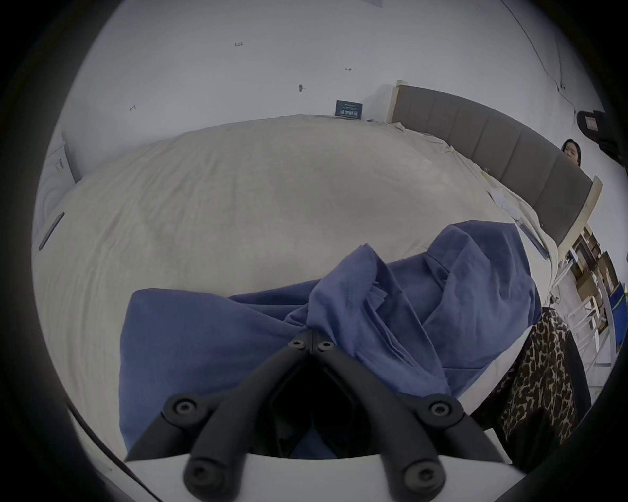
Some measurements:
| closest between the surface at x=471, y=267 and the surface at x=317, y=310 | surface at x=317, y=310 |
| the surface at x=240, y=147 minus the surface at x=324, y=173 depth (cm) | 7.5 |
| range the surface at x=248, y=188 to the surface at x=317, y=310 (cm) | 21.8 |
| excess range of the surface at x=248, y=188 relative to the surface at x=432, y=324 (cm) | 12.5 |
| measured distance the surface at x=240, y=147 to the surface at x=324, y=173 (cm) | 23.8 |
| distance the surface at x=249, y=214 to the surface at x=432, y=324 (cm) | 22.8 |
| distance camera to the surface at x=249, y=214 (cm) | 21.7 |
